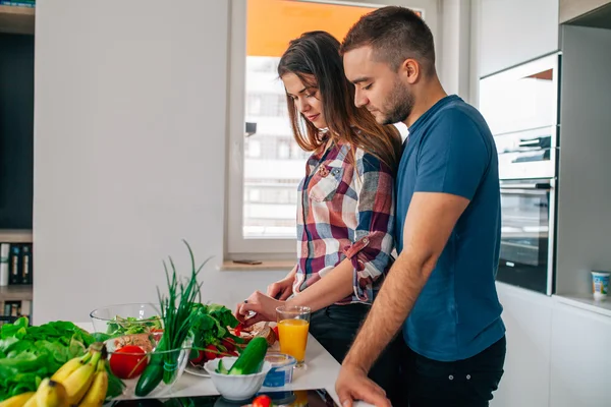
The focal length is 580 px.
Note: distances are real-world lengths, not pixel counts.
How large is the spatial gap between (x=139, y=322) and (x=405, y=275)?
61cm

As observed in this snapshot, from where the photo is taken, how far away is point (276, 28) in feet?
10.2

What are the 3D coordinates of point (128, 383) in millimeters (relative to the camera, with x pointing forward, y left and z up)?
(1048, 318, -324)

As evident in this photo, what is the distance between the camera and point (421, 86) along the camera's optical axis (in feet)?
4.59

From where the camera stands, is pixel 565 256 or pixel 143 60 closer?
pixel 565 256

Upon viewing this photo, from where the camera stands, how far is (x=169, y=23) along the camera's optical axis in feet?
9.23

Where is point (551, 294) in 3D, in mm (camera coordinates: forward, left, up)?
(2369, -1002, -371)

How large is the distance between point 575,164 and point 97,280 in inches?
85.8

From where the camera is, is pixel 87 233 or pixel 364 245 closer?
pixel 364 245

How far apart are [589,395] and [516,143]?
3.55 feet

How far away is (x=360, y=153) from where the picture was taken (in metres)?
1.49

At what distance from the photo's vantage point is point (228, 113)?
304cm

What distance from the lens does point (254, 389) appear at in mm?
1025

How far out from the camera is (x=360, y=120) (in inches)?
62.0

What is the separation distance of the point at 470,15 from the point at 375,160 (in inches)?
78.7

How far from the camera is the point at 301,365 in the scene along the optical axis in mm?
1260

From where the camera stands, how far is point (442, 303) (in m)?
1.33

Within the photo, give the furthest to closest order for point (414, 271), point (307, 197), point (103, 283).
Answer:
point (103, 283) → point (307, 197) → point (414, 271)

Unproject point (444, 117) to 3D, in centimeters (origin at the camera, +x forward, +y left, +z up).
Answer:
(128, -31, 19)

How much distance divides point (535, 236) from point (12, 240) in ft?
7.72

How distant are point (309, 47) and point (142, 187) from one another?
4.89 ft

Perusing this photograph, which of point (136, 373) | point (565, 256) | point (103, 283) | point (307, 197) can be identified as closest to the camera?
point (136, 373)

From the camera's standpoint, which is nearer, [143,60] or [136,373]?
[136,373]
